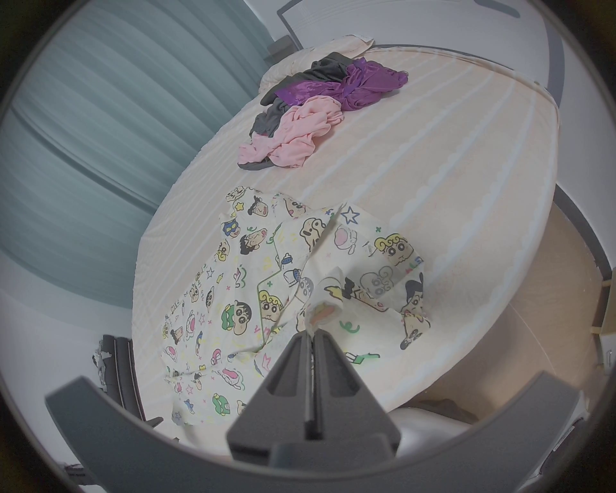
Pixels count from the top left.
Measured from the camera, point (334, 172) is 28 centimeters away.
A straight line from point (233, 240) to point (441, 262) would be 35 centimeters long.
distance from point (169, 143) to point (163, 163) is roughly 17 centimeters
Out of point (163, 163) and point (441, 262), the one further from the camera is point (163, 163).
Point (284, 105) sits 32 centimeters from the camera.
